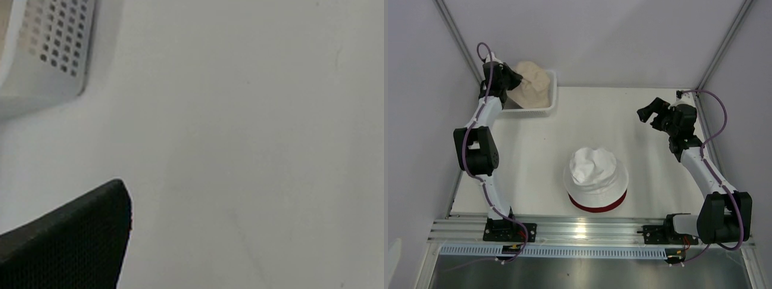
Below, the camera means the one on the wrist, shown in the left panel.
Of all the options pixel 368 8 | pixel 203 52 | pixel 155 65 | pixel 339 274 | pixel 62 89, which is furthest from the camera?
pixel 62 89

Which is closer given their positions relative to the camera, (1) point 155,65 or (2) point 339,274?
(2) point 339,274

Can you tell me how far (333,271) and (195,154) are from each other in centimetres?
16.4

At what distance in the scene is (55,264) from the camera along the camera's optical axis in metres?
0.11

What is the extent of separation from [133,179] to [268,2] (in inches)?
7.73

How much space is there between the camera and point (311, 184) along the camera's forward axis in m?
0.40

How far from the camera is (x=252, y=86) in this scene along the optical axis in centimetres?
45.7

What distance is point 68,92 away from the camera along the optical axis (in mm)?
605

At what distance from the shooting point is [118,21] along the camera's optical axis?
0.61 metres

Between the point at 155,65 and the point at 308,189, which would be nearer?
the point at 308,189

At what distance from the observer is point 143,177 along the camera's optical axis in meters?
0.52

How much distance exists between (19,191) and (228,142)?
292 millimetres

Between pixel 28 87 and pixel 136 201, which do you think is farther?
pixel 28 87

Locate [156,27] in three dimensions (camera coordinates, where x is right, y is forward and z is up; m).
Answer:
(-0.032, 0.563, 0.112)

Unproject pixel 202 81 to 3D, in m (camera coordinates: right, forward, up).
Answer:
(0.010, 0.500, 0.054)

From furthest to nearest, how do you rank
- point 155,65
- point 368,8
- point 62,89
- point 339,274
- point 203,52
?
point 62,89 → point 155,65 → point 203,52 → point 368,8 → point 339,274

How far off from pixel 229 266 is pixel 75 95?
27.3 centimetres

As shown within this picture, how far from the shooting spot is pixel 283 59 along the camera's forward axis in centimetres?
44.1

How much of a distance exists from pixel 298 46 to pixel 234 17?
0.08 meters

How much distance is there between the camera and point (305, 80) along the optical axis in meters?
0.42

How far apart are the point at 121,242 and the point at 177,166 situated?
13.66 inches

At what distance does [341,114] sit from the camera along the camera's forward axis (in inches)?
15.39

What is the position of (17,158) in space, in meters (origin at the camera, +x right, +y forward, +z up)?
(-0.188, 0.681, -0.015)
